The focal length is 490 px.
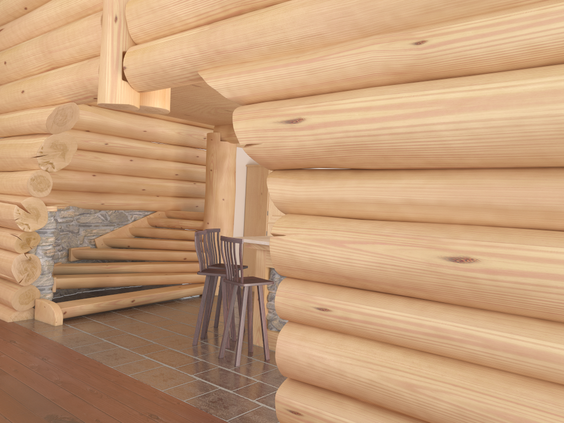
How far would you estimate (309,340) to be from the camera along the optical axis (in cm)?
324

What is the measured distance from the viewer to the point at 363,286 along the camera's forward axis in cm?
309

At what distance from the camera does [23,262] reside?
632 centimetres

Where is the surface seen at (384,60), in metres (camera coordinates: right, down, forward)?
(0.62, -0.91, 2.96)

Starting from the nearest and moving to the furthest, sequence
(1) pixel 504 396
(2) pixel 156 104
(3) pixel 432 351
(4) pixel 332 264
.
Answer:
(1) pixel 504 396, (3) pixel 432 351, (4) pixel 332 264, (2) pixel 156 104

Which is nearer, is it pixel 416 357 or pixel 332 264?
pixel 416 357

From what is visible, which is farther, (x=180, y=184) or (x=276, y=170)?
(x=180, y=184)

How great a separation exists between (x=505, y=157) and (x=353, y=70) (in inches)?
43.8

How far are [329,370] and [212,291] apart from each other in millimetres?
3376

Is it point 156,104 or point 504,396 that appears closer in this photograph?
point 504,396

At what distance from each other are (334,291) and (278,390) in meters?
0.85

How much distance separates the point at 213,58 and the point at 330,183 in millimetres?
1537

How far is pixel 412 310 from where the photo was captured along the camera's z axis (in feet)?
9.18

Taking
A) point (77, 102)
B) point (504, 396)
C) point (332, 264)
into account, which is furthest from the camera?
point (77, 102)

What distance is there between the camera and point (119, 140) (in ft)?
28.4

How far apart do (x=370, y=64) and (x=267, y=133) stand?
84cm

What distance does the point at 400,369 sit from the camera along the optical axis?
9.20 ft

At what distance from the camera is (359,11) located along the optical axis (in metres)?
3.04

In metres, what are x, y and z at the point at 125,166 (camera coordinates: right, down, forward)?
(-2.80, -0.80, 8.76)

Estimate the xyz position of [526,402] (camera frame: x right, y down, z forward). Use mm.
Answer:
(1190, 932, 2379)

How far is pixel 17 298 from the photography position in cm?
632

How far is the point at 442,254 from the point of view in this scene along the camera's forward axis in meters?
2.64

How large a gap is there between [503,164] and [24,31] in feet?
20.6
